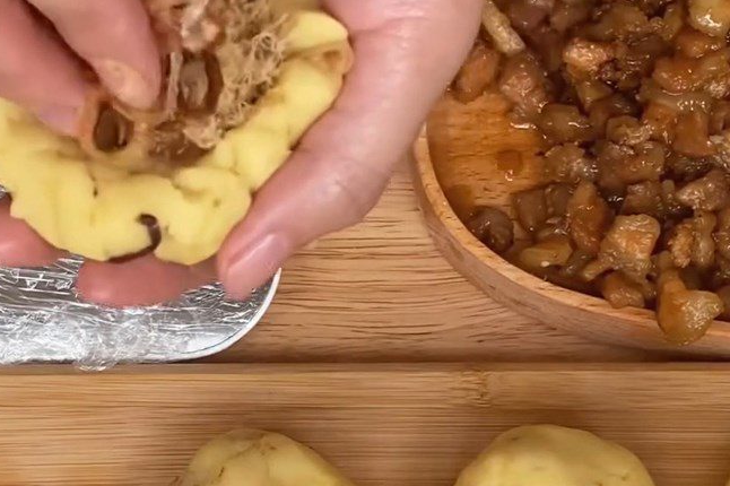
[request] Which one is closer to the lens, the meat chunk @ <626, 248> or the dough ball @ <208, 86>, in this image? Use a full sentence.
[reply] Between the meat chunk @ <626, 248> and the dough ball @ <208, 86>, the one more in the foreground is the dough ball.
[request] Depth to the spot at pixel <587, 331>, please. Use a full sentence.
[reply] The spot at pixel <587, 331> lies at roughly 307 mm from the camera.
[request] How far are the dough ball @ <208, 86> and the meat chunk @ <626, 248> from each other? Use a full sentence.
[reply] The actual distance between the dough ball @ <208, 86> and the meat chunk @ <626, 248> is close to 101 mm.
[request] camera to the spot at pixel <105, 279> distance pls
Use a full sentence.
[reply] The distance from the camera to the spot at pixel <105, 279> is 266 mm.
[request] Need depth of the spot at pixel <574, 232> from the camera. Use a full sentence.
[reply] The depth of the spot at pixel <574, 232> is 307 mm.
